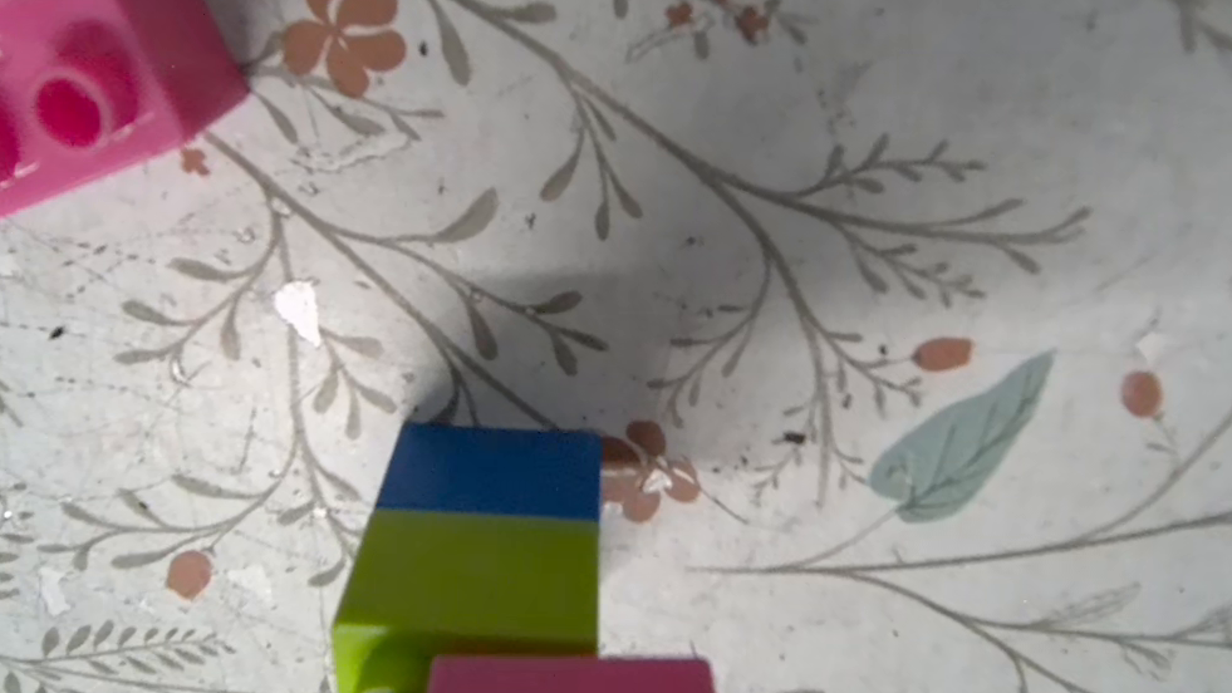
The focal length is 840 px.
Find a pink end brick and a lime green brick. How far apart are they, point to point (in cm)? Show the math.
Pink end brick: at (10, 3), depth ≈ 9.1 cm
Lime green brick: at (462, 583), depth ≈ 10.8 cm
Offset across the image ≈ 7.9 cm
Depth offset = 10.8 - 9.1 = 1.7 cm
Distance = sqrt(offset across the image^2 + depth offset^2) = sqrt(7.9^2 + 1.7^2) = 8.1 cm
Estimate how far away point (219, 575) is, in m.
0.147
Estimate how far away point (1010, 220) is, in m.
0.117
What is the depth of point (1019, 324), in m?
0.123
